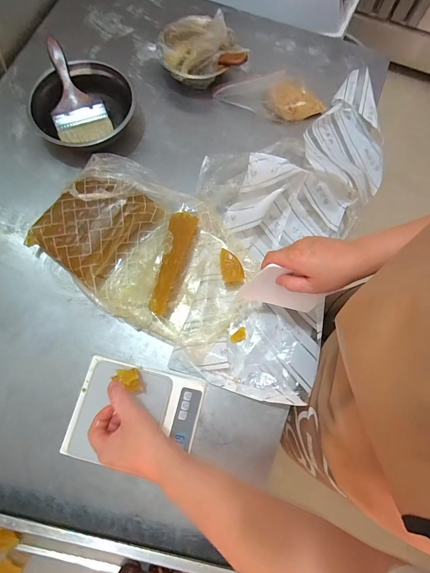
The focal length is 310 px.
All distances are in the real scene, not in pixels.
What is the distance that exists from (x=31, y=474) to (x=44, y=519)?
0.07 metres

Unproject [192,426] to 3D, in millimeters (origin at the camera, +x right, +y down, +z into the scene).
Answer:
(-35, 221, 481)

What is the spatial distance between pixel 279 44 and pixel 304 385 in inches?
29.37

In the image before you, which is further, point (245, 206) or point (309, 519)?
point (245, 206)

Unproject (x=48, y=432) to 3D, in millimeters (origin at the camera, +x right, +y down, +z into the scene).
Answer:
(-263, 230, 480)

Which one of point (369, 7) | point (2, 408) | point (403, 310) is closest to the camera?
point (403, 310)

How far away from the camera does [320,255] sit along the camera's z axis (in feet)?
1.28

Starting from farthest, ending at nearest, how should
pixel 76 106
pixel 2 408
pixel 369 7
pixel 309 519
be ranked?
pixel 369 7, pixel 76 106, pixel 2 408, pixel 309 519

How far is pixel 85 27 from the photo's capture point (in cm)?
73.0

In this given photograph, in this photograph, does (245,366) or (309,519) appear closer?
(309,519)

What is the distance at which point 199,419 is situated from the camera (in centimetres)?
48.9

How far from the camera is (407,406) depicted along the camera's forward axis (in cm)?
21.2

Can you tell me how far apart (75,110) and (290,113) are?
1.428ft

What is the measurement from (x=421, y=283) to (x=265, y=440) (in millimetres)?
362

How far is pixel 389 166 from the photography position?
1.82 m

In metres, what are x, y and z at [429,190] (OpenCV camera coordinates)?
(1.279, -0.573, 1.823)

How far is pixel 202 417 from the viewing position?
49.1cm

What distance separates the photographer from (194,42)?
2.158ft

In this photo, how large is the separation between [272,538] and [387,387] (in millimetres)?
177

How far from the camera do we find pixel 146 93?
0.67 metres

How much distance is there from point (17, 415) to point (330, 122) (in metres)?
0.78

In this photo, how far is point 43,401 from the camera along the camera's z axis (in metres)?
0.49
